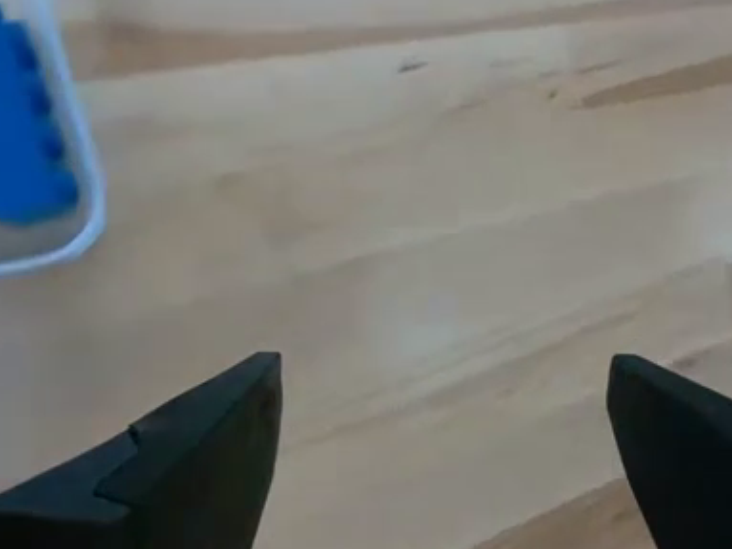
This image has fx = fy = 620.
Is the camera more than 10 centimeters away from the spot at pixel 471,106? Answer: yes
What distance is the spot at pixel 100,452 from the camera at? Answer: I'd estimate 7.0 centimeters.
Which object, the spot at pixel 18,161 or the spot at pixel 352,163, has more distance to the camera? Answer: The spot at pixel 352,163, it's more distant.
Along the viewing direction, how far away is the spot at pixel 115,18? Answer: It's roughly 23.6 centimeters from the lens.
the depth at the spot at pixel 106,236? Answer: Somewhere near 23.1 centimeters.
